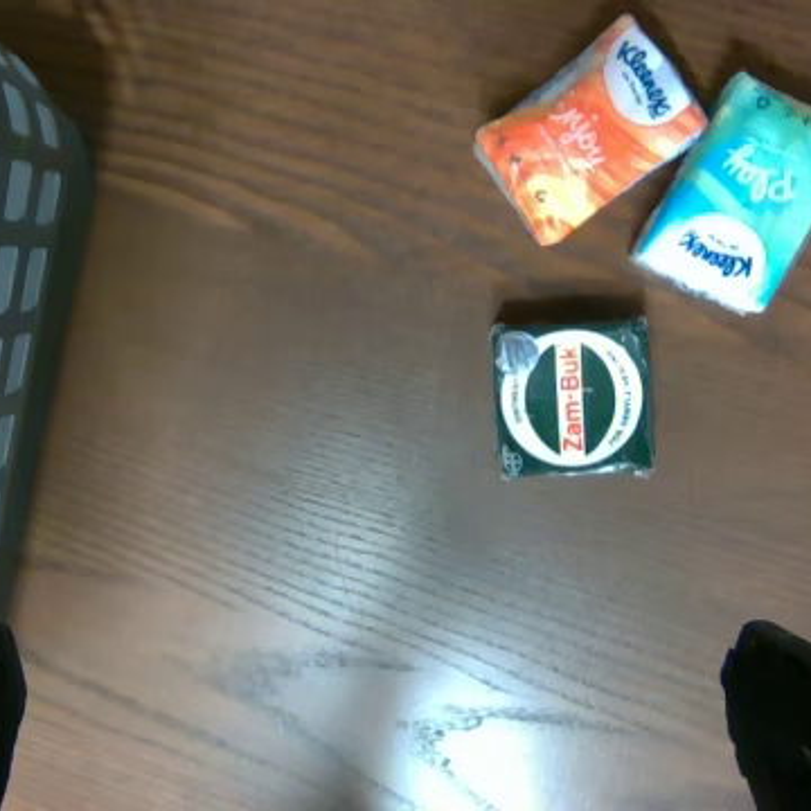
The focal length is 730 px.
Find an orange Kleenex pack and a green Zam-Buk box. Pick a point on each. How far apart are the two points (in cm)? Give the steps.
Orange Kleenex pack: pixel (613, 116), depth ≈ 26.8 cm
Green Zam-Buk box: pixel (573, 370), depth ≈ 29.3 cm
Difference in the image plane ≈ 9.3 cm
Depth difference = 29.3 - 26.8 = 2.5 cm
Total distance = sqrt(difference in the image plane^2 + depth difference^2) = sqrt(9.3^2 + 2.5^2) = 9.6 cm
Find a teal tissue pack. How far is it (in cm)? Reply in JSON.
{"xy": [773, 156], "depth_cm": 26.3}
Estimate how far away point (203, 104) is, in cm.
32.8
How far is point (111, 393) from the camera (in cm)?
35.6
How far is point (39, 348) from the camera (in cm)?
32.2
